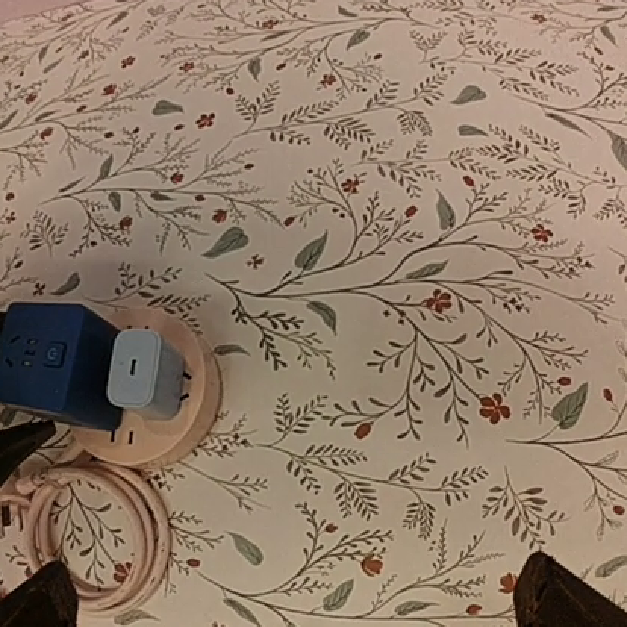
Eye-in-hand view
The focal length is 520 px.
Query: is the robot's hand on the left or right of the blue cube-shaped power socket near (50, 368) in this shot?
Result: Right
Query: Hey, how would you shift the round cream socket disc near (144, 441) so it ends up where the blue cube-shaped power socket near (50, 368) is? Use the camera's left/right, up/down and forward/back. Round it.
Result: 4 centimetres left, 5 centimetres up, 5 centimetres back
